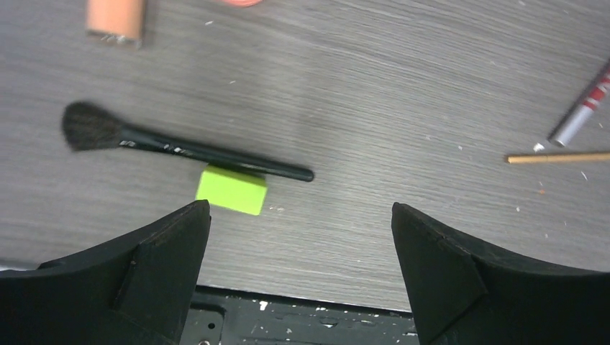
1. With respect to the gripper, is the red-and-silver pencil at pixel <566, 131> located on the left or on the right?
(1) right (2) left
(1) right
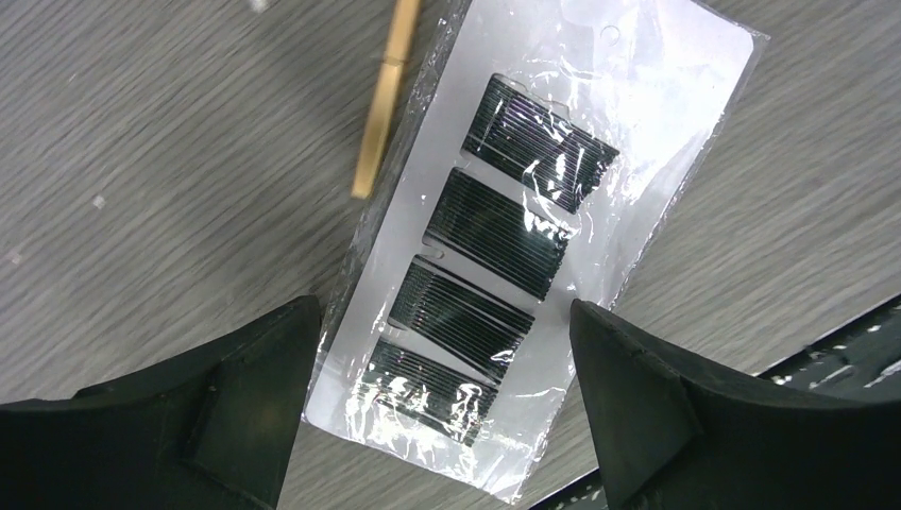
2. With respect to the gripper, is the gold pencil at pixel <402, 31> located on the left or on the right?
(1) left (2) right
(1) left
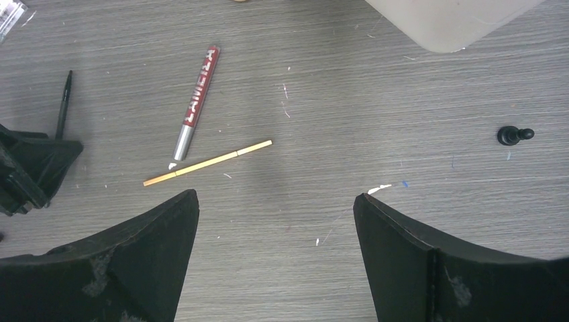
3. With respect to the gripper, is the black knob at pixel <510, 134> located on the left or on the right?
(1) left (2) right
(2) right
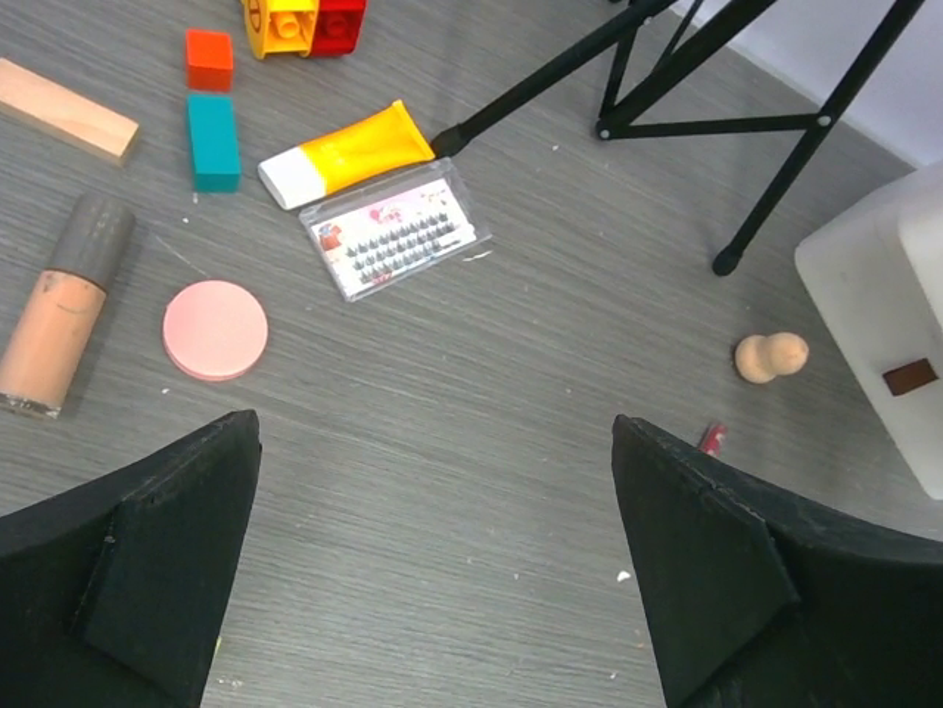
4. With respect to the gripper, is the yellow tube at pixel <377, 146> located on the left or on the right?
(1) left (2) right
(1) left
